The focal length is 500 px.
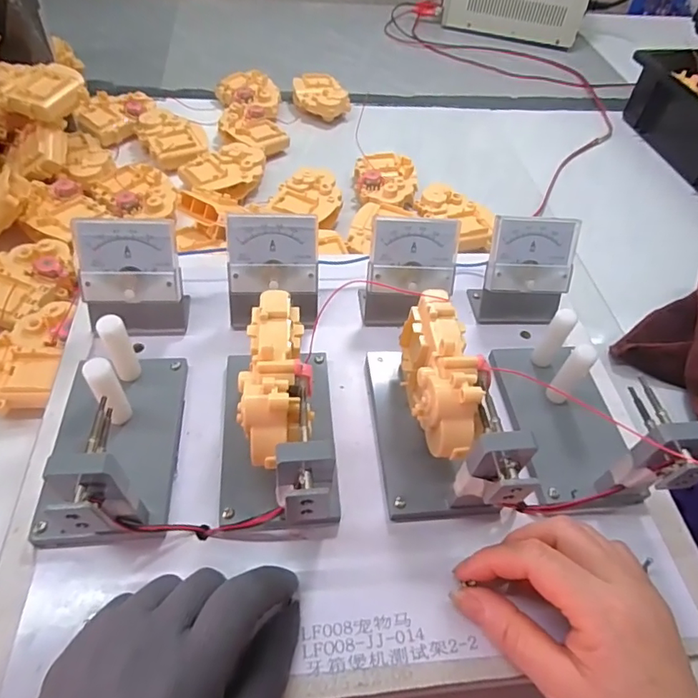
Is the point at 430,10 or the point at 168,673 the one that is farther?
the point at 430,10

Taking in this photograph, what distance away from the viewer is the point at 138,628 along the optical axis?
8.53 inches

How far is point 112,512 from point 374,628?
14.5 centimetres

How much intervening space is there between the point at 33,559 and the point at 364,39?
92.4 cm

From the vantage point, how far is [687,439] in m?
0.255

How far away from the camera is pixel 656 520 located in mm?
313

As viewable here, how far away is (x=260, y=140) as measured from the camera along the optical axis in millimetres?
611

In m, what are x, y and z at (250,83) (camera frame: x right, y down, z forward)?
(-0.135, -0.366, 0.690)

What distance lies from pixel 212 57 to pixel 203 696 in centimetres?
85.4

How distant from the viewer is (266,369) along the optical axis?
0.847 ft

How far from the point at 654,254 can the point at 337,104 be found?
1.474 ft

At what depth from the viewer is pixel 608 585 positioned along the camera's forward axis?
23.8 cm

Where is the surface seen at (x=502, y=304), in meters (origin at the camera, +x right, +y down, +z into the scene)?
(0.121, -0.035, 0.396)

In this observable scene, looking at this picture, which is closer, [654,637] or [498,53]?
[654,637]

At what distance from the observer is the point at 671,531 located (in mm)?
310

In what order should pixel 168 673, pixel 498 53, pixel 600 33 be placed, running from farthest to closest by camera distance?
1. pixel 600 33
2. pixel 498 53
3. pixel 168 673

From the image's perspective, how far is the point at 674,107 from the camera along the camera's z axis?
2.298ft

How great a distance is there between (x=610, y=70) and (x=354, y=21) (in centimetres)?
47.5

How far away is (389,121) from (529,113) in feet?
0.752

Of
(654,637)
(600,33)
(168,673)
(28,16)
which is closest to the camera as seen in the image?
(168,673)

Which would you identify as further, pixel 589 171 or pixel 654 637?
pixel 589 171

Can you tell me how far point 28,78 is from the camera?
501 mm

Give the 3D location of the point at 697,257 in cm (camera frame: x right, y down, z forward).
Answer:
(41.2, -10.9, 59.3)
